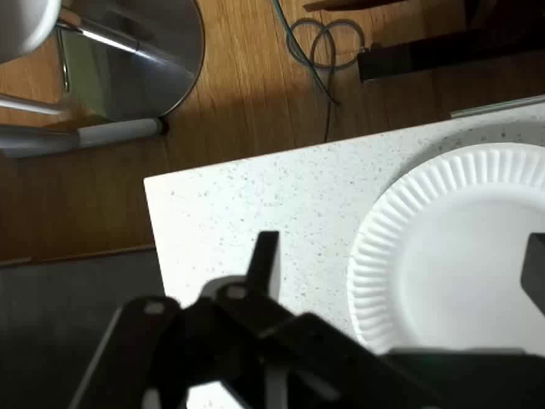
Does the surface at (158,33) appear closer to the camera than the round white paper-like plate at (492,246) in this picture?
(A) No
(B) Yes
A
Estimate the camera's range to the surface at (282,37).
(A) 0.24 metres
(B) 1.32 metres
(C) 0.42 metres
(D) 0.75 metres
B
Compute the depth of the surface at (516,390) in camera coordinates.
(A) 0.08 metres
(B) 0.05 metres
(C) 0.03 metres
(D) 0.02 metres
A
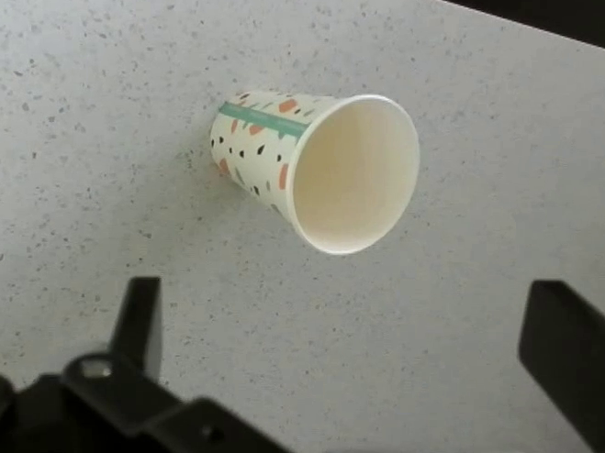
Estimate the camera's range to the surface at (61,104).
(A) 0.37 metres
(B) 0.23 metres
A
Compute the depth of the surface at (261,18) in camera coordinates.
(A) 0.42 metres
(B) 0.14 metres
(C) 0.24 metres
A
